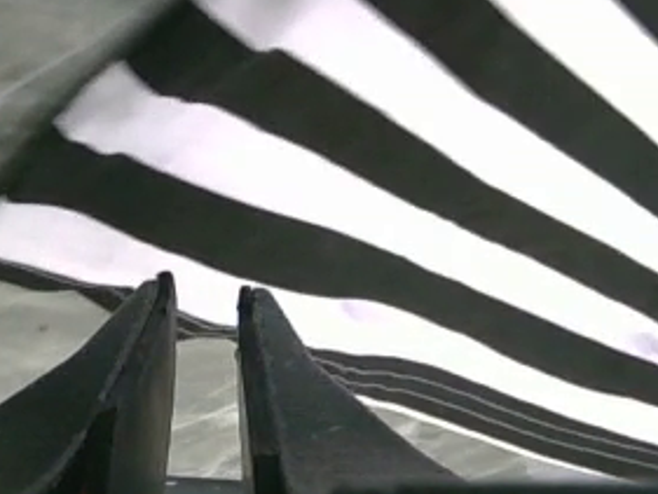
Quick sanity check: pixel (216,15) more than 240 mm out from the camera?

nope

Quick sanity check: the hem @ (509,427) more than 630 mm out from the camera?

nope

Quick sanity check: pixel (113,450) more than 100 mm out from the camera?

nope

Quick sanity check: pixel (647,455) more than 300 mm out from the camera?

yep

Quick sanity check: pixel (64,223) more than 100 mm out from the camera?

yep

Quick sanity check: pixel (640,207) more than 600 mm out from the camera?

nope

